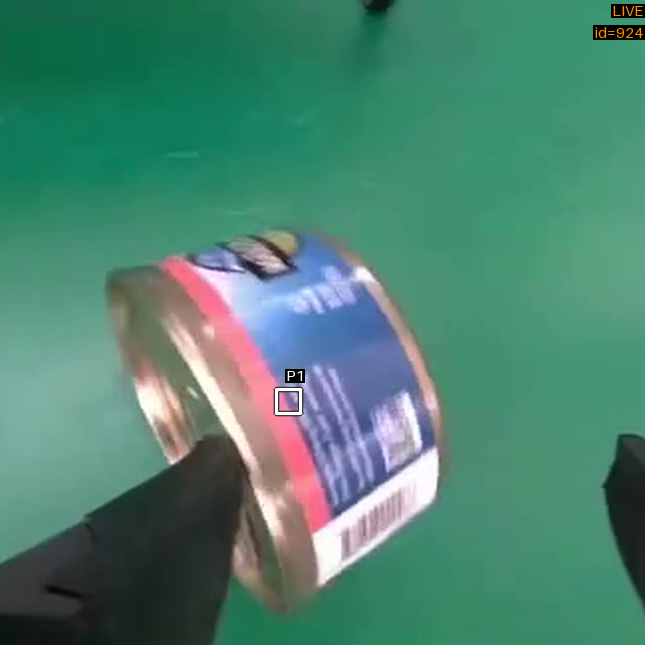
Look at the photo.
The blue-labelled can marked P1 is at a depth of 0.11 m.
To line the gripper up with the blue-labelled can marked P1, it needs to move 0.02 m left.
